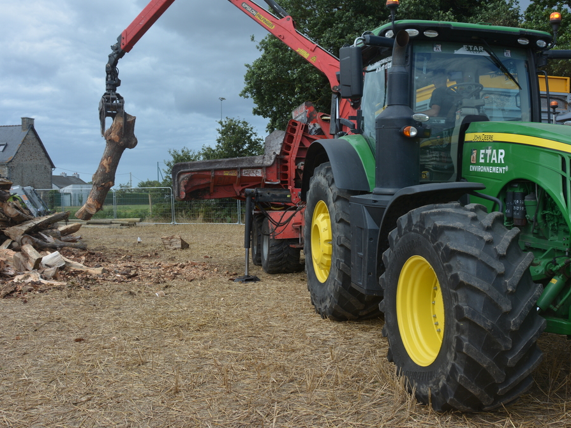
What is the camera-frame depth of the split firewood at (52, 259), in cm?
798.8
